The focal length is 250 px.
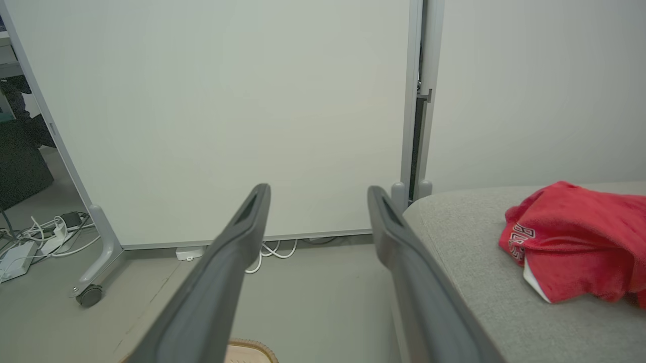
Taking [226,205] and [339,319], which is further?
[226,205]

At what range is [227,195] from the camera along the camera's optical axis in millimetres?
758

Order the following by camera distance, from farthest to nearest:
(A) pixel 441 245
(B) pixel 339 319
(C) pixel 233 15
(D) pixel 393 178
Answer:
(D) pixel 393 178, (B) pixel 339 319, (C) pixel 233 15, (A) pixel 441 245

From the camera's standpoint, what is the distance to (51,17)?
1.794 ft

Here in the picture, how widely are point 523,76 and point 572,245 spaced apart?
565mm

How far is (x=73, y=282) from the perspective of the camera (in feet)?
2.64

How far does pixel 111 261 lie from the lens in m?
0.80

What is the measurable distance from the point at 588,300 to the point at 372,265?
1.933 feet

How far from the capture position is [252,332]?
61.2 cm

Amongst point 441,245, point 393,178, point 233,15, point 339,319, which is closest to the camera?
point 441,245

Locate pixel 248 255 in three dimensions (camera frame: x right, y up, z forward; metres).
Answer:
(-0.024, -0.026, 0.083)

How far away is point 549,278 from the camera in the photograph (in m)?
0.23

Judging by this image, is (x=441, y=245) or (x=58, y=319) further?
(x=58, y=319)

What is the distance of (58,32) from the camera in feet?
1.84

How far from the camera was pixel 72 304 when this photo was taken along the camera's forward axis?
72.0cm

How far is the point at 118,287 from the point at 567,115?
1427mm

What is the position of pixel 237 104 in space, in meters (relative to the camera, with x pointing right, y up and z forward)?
(-0.215, 0.196, 0.643)

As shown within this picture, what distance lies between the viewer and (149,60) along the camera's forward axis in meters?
0.60

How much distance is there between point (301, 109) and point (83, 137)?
62.6 cm

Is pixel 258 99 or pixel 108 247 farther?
pixel 108 247

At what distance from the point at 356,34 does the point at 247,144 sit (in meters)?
0.39

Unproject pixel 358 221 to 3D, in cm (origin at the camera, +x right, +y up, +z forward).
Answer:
(12.2, -13.5, 80.3)

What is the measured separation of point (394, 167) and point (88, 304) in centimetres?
100.2
